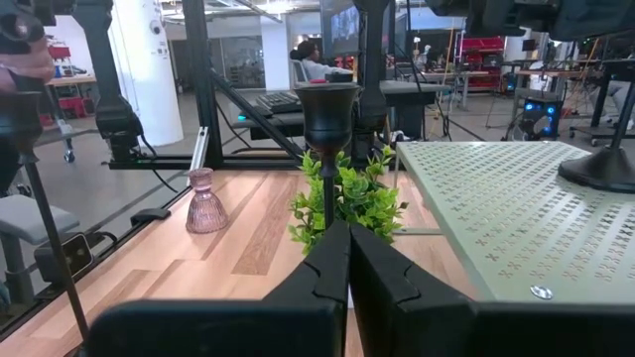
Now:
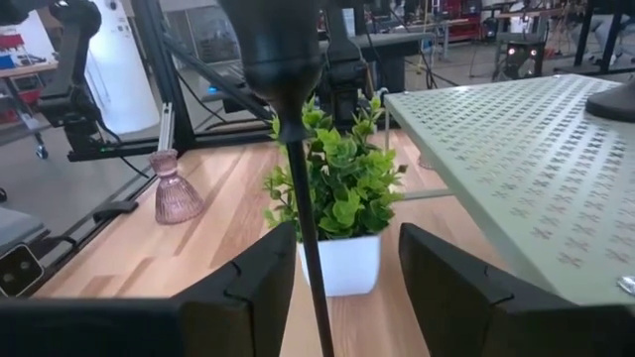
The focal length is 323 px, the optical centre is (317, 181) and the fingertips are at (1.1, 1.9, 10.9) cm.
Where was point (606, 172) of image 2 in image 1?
[553, 221]
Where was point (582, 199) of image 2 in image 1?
[529, 238]
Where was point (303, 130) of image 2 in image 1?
[334, 169]
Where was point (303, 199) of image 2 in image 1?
[329, 222]
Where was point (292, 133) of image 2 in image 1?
[327, 172]
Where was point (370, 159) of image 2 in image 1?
[378, 194]
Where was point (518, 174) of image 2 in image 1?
[489, 216]
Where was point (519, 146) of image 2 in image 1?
[496, 196]
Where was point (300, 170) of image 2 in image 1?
[330, 199]
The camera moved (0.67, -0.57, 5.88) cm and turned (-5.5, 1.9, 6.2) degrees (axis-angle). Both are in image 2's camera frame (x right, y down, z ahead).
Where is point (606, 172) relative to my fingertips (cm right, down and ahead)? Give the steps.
Match in image 1: (553, 221)
Lens distortion: small
With the camera's turn undone = (553, 221) rotated by (5.5, -1.9, -6.2) degrees = (537, 165)
Disparity in x = 537 - 606 = -69 px
Pixels from centre = 537 - 317 = 220 px
Depth = (focal length * move right - pixels from centre * move ahead) / disparity = (323 * 0.67 - 220 * 5.88) / (-69) = (216.41 - 1293.6) / (-69) = -1077.19 / (-69) = 15.6 cm
Right of the camera: about 14.2 cm
Down from the camera: about -0.5 cm
Offset = (right, down, depth) - fingertips = (14.2, -0.5, 15.6) - (1.1, 1.9, 10.9) = (13.1, -2.4, 4.7) cm
Would the fingertips close on that exact spot? no
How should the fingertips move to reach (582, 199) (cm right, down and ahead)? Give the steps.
Match in image 1: (529, 238)
Lens distortion: small
With the camera's turn undone = (529, 238) rotated by (5.5, -1.9, -6.2) degrees = (515, 184)
Disparity in x = 515 - 582 = -67 px
Pixels from centre = 515 - 317 = 198 px
Depth = (focal length * move right - pixels from centre * move ahead) / disparity = (323 * 0.67 - 198 * 5.88) / (-67) = (216.41 - 1164.24) / (-67) = -947.83 / (-67) = 14.1 cm
Right of the camera = (x - centre x) * depth / focal length = (582 - 317) * 14.1 / 323 = 11.6 cm
Down from the camera = (y - centre y) * depth / focal length = (199 - 181) * 14.1 / 323 = 0.8 cm
Offset = (right, down, depth) - fingertips = (11.6, 0.8, 14.1) - (1.1, 1.9, 10.9) = (10.5, -1.1, 3.2) cm
Would the fingertips close on that exact spot? no
